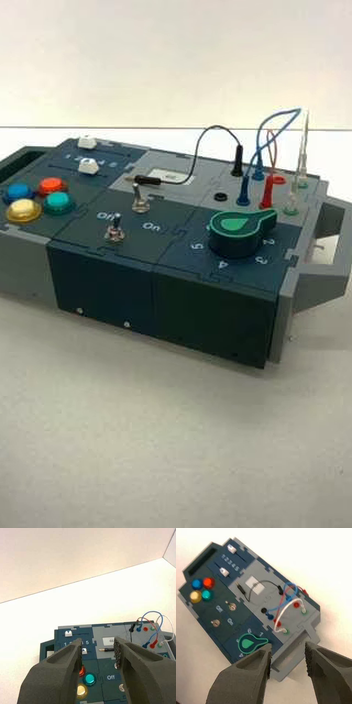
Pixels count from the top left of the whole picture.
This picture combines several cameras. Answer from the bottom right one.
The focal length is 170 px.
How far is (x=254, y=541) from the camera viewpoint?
1.848 ft

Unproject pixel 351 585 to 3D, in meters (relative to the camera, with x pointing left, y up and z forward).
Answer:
(-0.226, 0.078, 0.419)

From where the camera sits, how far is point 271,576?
1.344 feet

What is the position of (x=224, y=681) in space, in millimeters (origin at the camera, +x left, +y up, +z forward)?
(17, -28, 75)

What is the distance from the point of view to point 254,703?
69mm

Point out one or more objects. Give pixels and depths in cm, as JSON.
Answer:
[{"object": "bottom switch", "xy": [215, 623], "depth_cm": 41.7}]

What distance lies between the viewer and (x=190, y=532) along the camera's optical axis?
67.9cm

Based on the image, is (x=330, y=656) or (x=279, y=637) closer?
(x=330, y=656)

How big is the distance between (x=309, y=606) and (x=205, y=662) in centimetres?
33.7

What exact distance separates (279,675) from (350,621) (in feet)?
0.704

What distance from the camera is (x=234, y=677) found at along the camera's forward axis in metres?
0.078

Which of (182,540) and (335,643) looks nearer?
(335,643)

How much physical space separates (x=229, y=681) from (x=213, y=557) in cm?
46.3

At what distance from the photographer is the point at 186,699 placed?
492 millimetres

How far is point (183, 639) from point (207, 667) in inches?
5.02

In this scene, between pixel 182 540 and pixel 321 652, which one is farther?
pixel 182 540

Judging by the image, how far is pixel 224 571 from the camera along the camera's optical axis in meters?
0.439

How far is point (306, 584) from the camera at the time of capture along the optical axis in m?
0.461
